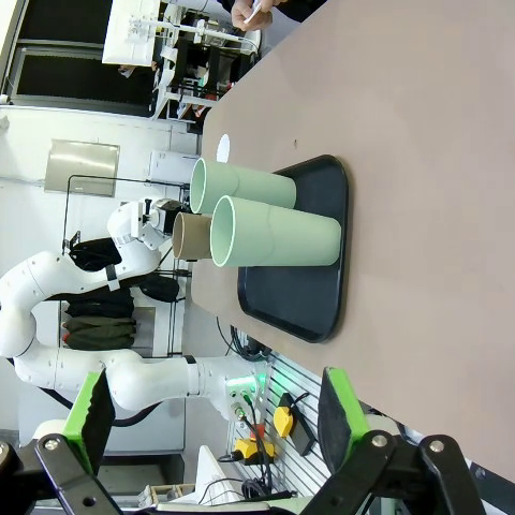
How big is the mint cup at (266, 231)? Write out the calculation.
True span ~ 17.2 cm
Edge pixels: (210, 231), (340, 231)
Span in pixels = 340 - 210 = 130 px
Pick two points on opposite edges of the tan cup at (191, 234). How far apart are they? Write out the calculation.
True span ~ 7.9 cm
Edge pixels: (191, 215), (191, 260)
Span in pixels = 260 - 215 = 45 px
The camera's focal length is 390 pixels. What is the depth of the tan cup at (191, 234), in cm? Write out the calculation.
Depth = focal length * true span / span in pixels = 390 * 7.9 / 45 = 68.5 cm
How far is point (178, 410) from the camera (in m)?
4.646
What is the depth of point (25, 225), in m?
3.912
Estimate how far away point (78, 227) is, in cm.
408.3
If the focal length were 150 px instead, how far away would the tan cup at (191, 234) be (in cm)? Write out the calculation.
Depth = focal length * true span / span in pixels = 150 * 7.9 / 45 = 26.3 cm
